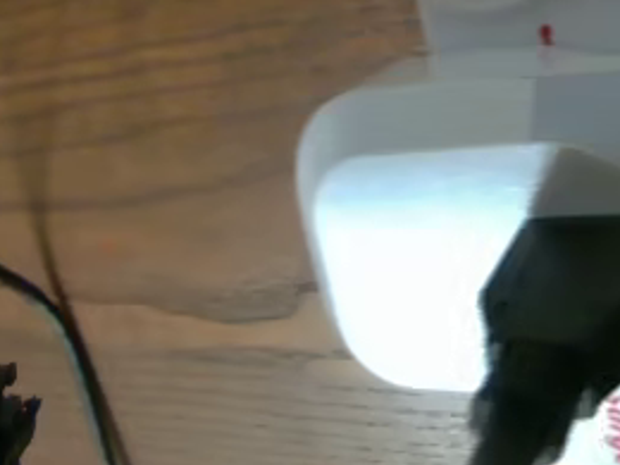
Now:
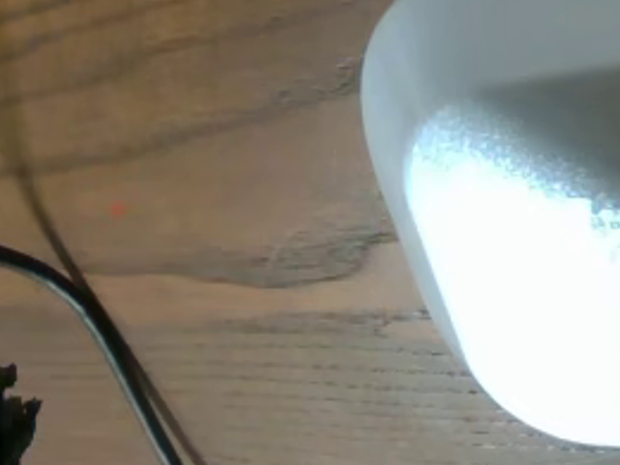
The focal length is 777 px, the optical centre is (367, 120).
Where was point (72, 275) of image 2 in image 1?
[59, 301]
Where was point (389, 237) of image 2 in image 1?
[319, 286]
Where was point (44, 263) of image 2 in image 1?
[37, 288]
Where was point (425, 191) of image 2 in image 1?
[324, 214]
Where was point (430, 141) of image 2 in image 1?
[329, 183]
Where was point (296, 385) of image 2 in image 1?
[231, 411]
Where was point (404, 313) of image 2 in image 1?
[323, 352]
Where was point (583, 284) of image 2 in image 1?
[407, 277]
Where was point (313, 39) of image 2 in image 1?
[280, 128]
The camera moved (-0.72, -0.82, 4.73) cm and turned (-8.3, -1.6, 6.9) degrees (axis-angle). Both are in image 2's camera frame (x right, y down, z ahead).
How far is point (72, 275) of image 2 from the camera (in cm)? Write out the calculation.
Same point in image 1: (59, 301)
Lens distortion: small
With the camera's turn undone = (59, 301) rotated by (8.3, 1.6, -6.9) degrees = (108, 217)
Disparity in y = 217 - 275 = -58 px
Pixels from centre = 217 - 120 = 97 px
Depth = (focal length * move down - pixels from centre * move ahead) / disparity = (777 * (-0.82) - 97 * 4.73) / (-58) = (-637.14 - 458.81) / (-58) = -1095.95 / (-58) = 18.9 cm
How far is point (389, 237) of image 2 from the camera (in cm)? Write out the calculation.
Same point in image 1: (319, 286)
Lens distortion: small
With the camera's turn undone = (319, 286) rotated by (8.3, 1.6, -6.9) degrees = (355, 174)
Disparity in y = 174 - 237 = -63 px
Pixels from centre = 174 - 120 = 54 px
Depth = (focal length * move down - pixels from centre * move ahead) / disparity = (777 * (-0.82) - 54 * 4.73) / (-63) = (-637.14 - 255.42) / (-63) = -892.56 / (-63) = 14.2 cm
